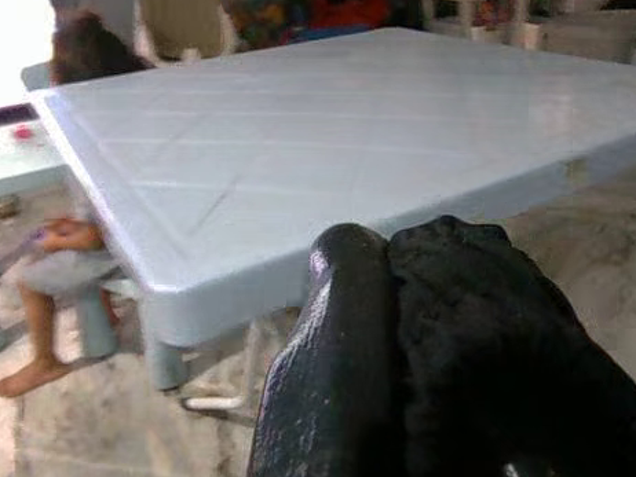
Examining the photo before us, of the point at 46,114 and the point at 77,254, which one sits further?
the point at 77,254

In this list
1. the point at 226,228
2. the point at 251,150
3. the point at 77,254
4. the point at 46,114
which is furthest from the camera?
the point at 77,254

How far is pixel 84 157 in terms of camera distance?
23.40 inches

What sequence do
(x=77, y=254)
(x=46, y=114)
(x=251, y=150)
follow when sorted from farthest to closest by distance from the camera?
(x=77, y=254) > (x=46, y=114) > (x=251, y=150)

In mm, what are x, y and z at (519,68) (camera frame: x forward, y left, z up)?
(867, -323, 273)

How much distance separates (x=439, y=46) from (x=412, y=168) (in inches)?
23.82

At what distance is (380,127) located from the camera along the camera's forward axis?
1.986 ft

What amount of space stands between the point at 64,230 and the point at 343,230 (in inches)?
48.97

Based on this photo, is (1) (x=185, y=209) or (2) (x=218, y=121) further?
(2) (x=218, y=121)

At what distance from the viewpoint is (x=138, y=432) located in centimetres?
117.8

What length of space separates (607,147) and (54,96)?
2.561 feet

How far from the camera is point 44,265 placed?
47.43 inches

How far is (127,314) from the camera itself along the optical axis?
151.6 cm

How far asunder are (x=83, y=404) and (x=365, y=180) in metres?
1.035

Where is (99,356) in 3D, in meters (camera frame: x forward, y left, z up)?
(1.371, 0.512, -0.278)

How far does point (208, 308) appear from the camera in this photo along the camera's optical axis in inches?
14.25

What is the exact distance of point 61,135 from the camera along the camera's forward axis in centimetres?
68.9

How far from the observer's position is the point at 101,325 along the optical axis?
1355 millimetres

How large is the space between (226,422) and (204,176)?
792mm

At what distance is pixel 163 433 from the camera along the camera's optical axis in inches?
45.95

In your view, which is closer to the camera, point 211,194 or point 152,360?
point 211,194

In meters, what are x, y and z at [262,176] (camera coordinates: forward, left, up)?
(0.504, 0.049, 0.055)

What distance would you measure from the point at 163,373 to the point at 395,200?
3.172 ft
